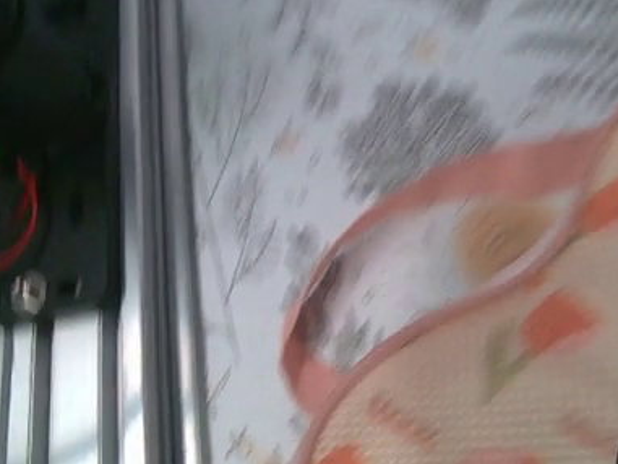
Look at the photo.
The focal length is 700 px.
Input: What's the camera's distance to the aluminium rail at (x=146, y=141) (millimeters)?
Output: 311
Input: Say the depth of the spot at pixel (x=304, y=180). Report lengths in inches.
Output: 11.3
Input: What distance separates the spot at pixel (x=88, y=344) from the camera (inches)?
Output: 11.0
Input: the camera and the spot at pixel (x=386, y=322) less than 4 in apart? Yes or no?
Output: No.
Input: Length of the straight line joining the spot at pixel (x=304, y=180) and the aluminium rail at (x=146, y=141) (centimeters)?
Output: 7.7
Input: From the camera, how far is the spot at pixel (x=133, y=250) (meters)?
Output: 0.291
